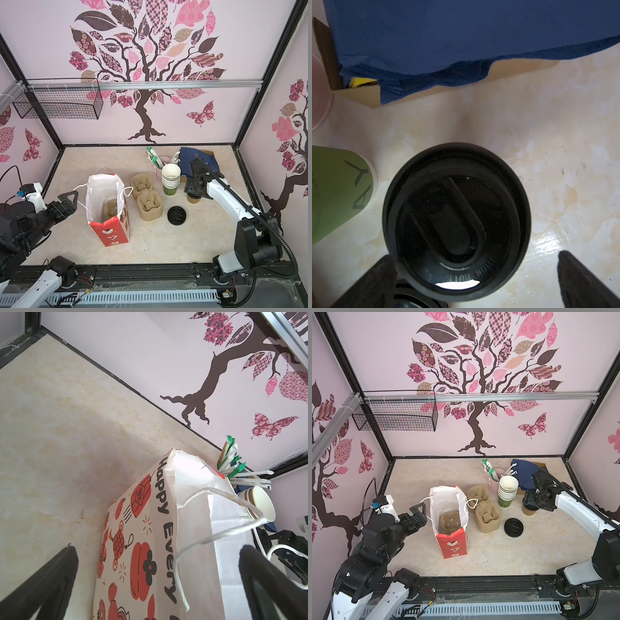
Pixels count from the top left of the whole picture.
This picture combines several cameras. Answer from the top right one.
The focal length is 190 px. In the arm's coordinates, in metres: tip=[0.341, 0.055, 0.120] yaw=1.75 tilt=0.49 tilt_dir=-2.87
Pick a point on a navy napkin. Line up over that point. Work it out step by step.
Navy napkin: at (476, 32)
Going straight down, the gripper lands at: (478, 257)
Error right in the picture ~ -0.002 m
Error up in the picture ~ 0.128 m
Picture right, in the arm's axes = (cos(yaw), sin(yaw)) = (cos(1.75), sin(1.75)) = (-0.178, 0.984)
Picture up, in the arm's axes = (-sin(yaw), cos(yaw)) = (-0.984, -0.178)
Move = error right * picture right + error up * picture up = -0.002 * (-0.178, 0.984) + 0.128 * (-0.984, -0.178) = (-0.126, -0.025) m
New position = tip + move = (0.341, 0.055) + (-0.126, -0.025) = (0.215, 0.030) m
Length of the move = sqrt((-0.126)**2 + (-0.025)**2) = 0.128 m
Lined up to begin with (within 0.02 m)? 0.128 >= 0.02, so no
